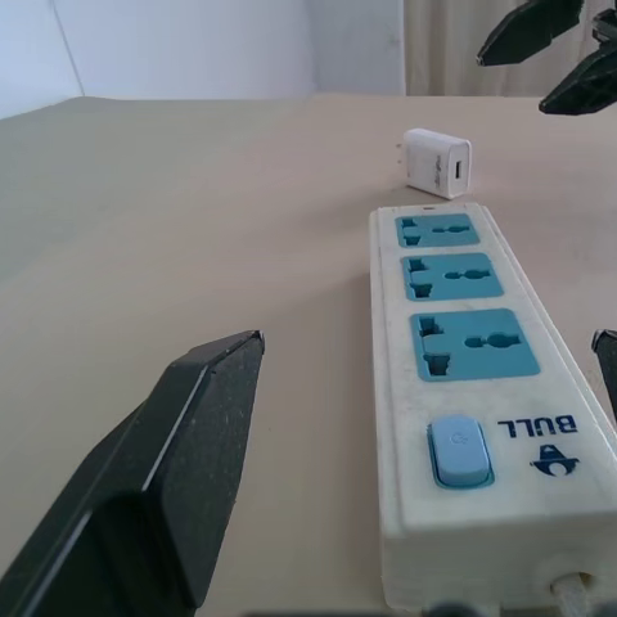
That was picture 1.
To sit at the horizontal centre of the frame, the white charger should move left.
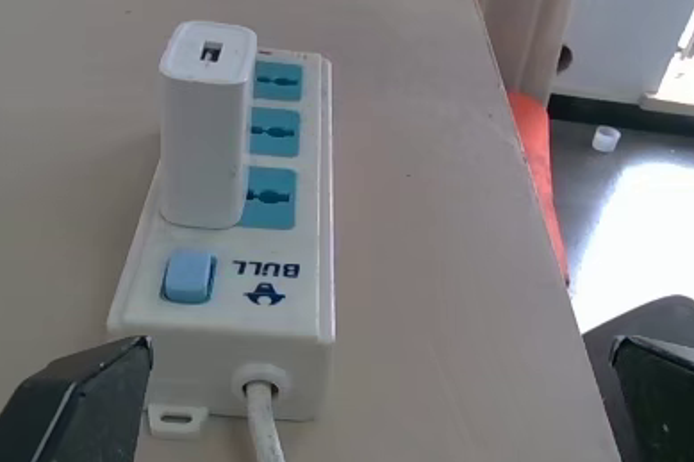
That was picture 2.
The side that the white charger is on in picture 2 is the left.
